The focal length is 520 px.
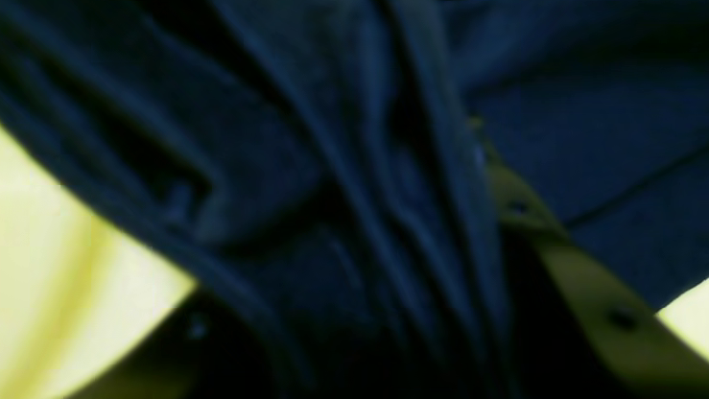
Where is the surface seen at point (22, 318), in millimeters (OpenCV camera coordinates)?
(-75, 27, 129)

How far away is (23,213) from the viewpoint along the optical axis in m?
0.128

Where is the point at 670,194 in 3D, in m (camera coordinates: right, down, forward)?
(0.116, -0.002, 0.181)

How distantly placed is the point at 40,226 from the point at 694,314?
222mm

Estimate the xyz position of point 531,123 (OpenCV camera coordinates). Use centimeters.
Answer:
(5.7, -2.5, 16.2)

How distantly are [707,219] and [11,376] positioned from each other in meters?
0.218

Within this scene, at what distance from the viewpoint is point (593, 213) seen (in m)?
0.167

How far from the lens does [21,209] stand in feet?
0.421

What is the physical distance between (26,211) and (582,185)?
15.4cm

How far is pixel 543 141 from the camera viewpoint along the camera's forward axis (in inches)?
6.36

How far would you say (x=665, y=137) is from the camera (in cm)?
17.4

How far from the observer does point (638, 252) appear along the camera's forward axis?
0.171 m

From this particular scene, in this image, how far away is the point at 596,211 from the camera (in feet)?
0.546

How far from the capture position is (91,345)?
0.135 m

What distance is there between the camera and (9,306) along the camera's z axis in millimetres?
128
